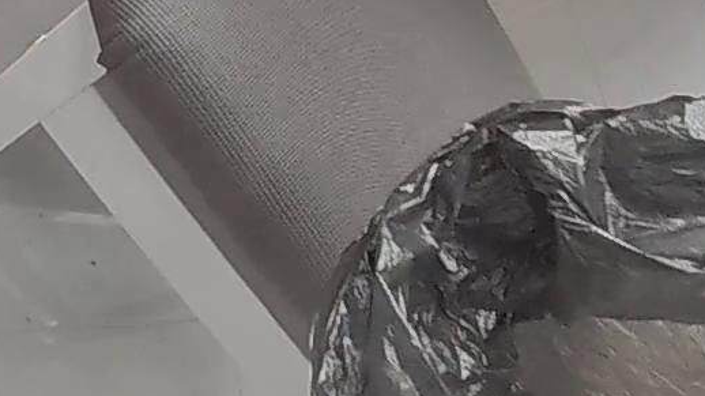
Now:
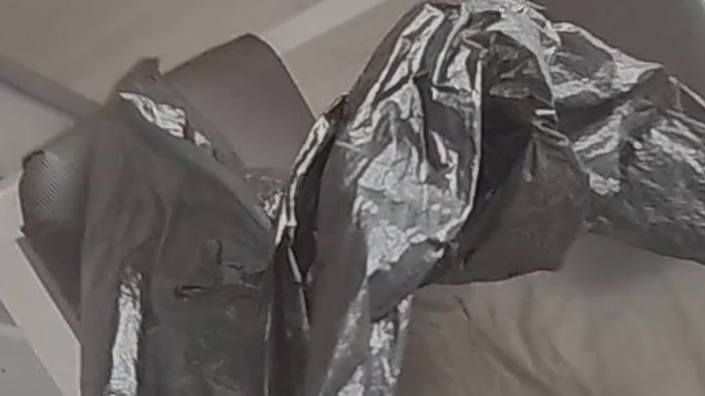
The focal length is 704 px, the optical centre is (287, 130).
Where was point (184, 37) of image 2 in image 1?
out of view
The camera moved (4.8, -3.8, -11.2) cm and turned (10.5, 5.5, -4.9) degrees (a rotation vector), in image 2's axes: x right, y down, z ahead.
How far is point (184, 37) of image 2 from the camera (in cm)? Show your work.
In image 1: out of view, so can't triangulate
Depth: about 83.4 cm
